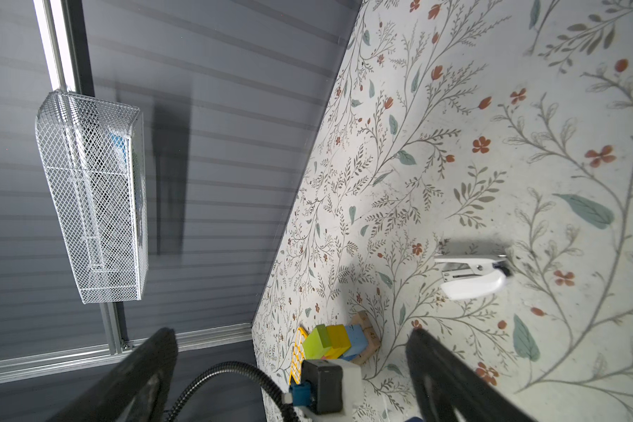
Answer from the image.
claw tip to the light-blue cube at (354, 331) distance = 30.4 cm.
